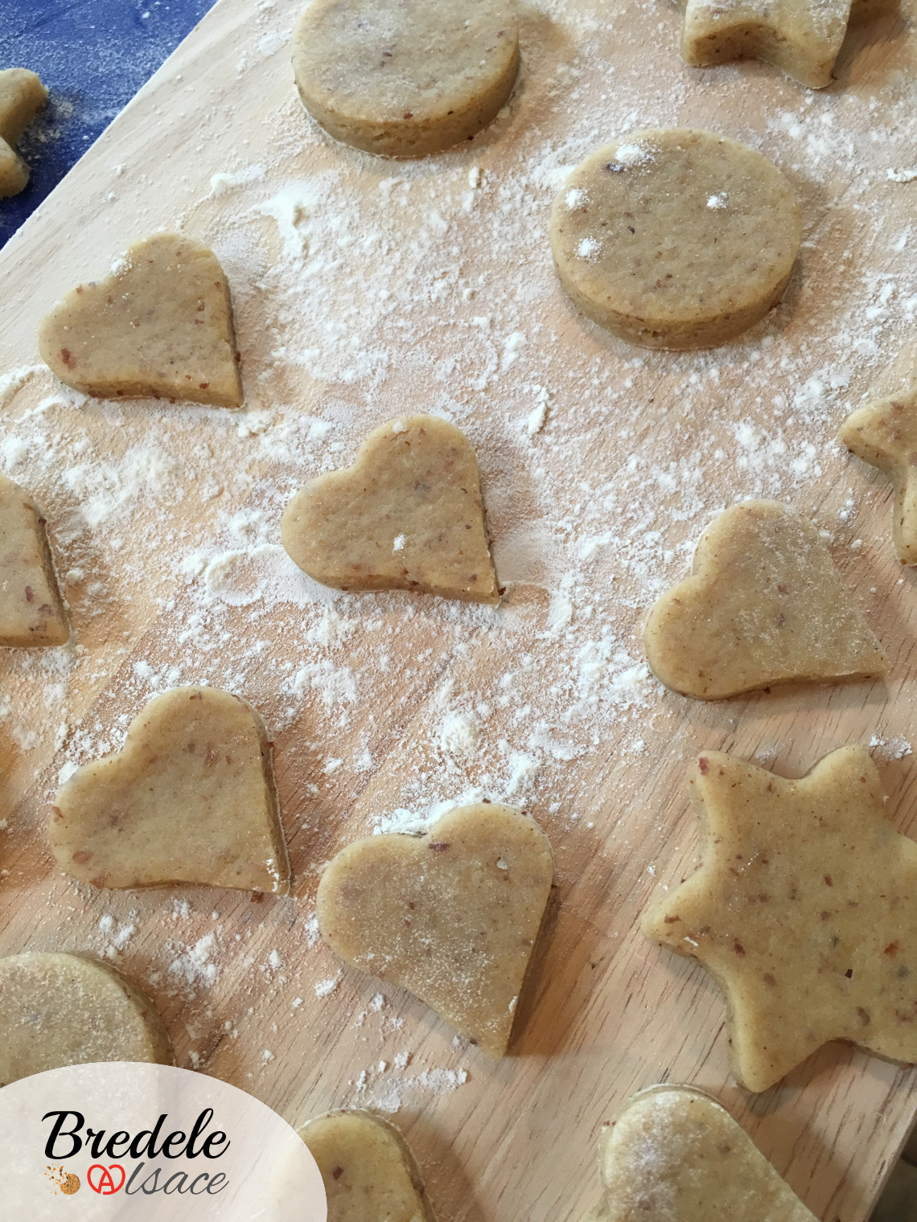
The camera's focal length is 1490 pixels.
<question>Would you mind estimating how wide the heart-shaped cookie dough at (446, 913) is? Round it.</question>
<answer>Approx. 4 cm.</answer>
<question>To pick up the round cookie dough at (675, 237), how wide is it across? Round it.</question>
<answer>Approx. 5 cm.</answer>
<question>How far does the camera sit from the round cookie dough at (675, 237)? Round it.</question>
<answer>Approx. 30 cm.</answer>
